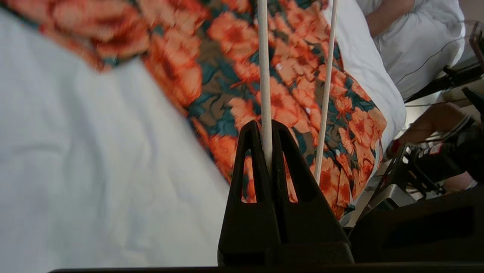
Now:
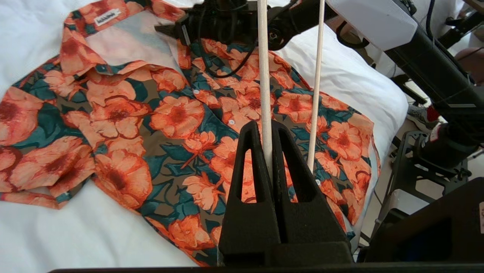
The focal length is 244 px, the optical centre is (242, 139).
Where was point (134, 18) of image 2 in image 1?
out of view
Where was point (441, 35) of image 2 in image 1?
[436, 77]
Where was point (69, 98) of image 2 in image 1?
out of view
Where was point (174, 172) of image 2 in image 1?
[221, 87]
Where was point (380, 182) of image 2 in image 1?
[376, 176]
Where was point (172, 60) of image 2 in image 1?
out of view
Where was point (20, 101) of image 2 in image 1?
out of view
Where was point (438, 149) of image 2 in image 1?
[433, 162]
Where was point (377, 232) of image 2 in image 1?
[368, 214]
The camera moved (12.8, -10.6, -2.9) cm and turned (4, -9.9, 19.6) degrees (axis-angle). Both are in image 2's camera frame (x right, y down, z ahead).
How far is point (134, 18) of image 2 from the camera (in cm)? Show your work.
Match in image 1: out of view, so can't triangulate
Depth ≈ 55.7 cm
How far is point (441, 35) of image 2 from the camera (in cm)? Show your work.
Match in image 1: (436, 77)
Lens distortion: small
Without the rotation = (436, 77) rotated by (-4, 9.9, -19.6) degrees = (473, 9)
Disparity in x = 473 - 441 = 32 px
Pixels from centre = 473 - 242 = 231 px
Depth = (focal length * move right - pixels from centre * move ahead) / disparity = (244 * 12.8 - 231 * (-2.9)) / 32 = (3123.2 - (-669.9)) / 32 = 3793.1 / 32 = 118.5 cm
